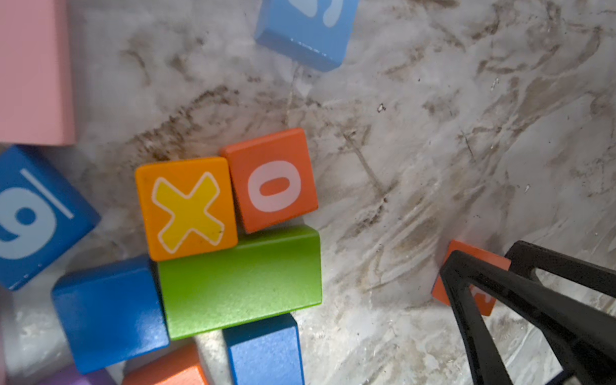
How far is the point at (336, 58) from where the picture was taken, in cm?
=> 12.4 centimetres.
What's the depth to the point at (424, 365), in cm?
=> 18.4 centimetres.
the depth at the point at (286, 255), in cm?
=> 12.6 centimetres.
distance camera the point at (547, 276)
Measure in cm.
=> 21.3 centimetres.
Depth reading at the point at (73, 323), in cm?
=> 10.1 centimetres.
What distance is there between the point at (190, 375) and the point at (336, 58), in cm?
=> 11.8 centimetres.
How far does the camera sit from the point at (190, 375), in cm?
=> 11.8 centimetres.
